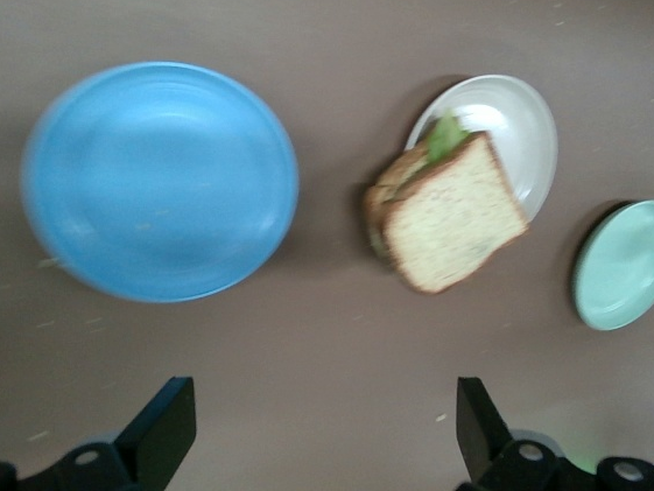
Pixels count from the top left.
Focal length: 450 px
Only counting the approach direction, the plate near <159, 182> is forward of the fingertip plane by 8.5 inches.
Ignoring sideways offset, the bread slice near <457, 211> is ahead of the fingertips along the gripper's axis by 9.9 inches.
According to the wrist camera, the plate near <159, 182> sits relative to the claw's center line at 2.8 inches up.
In the wrist camera view, aligning the jaws with the bread slice near <457, 211> takes a move of 4.0 inches to the right and 1.7 inches up.
